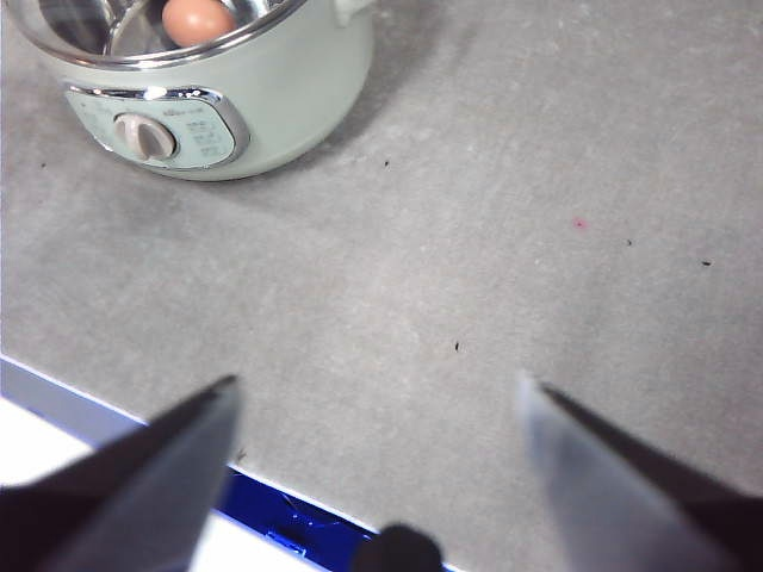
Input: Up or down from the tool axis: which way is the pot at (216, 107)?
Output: up
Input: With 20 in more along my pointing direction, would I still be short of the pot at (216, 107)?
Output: no
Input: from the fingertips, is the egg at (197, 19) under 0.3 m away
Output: no
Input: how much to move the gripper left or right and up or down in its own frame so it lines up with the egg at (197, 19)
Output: 5.9 in to the left; 4.4 in up
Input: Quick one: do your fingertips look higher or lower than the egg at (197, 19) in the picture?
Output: lower
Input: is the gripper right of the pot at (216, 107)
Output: yes
